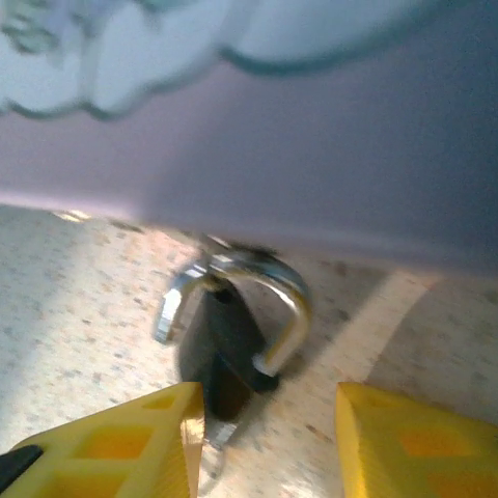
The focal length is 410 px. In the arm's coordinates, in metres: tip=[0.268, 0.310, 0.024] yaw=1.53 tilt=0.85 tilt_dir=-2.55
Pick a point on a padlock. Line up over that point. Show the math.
Padlock: at (224, 348)
Where the gripper would land: (296, 396)
Gap right in the image ≈ -0.006 m
Gap up in the image ≈ 0.013 m
Image right, in the arm's axes = (cos(yaw), sin(yaw)) = (cos(1.53), sin(1.53)) = (0.041, 0.999)
Image up, in the arm's axes = (-sin(yaw), cos(yaw)) = (-0.999, 0.041)
Move = gap right × image right + gap up × image up = -0.006 × (0.041, 0.999) + 0.013 × (-0.999, 0.041) = (-0.013, -0.005) m
Goal = tip + move = (0.268, 0.310) + (-0.013, -0.005) = (0.255, 0.305) m
Distance to move = √((-0.013)² + (-0.005)²) = 0.014 m
Lined up to begin with (within 0.02 m)? 0.014 < 0.02, so yes
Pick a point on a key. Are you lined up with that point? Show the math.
Key: at (218, 442)
Where the gripper would land: (296, 396)
Gap right in the image ≈ -0.023 m
Gap up in the image ≈ -0.013 m
Image right, in the arm's axes = (cos(yaw), sin(yaw)) = (cos(1.53), sin(1.53)) = (0.041, 0.999)
Image up, in the arm's axes = (-sin(yaw), cos(yaw)) = (-0.999, 0.041)
Move = gap right × image right + gap up × image up = -0.023 × (0.041, 0.999) + (-0.013) × (-0.999, 0.041) = (0.012, -0.024) m
Goal = tip + move = (0.268, 0.310) + (0.012, -0.024) = (0.280, 0.286) m
Distance to move = √(0.012² + (-0.024)²) = 0.027 m
Lined up (within 0.02 m)? 0.027 ≥ 0.02, so no
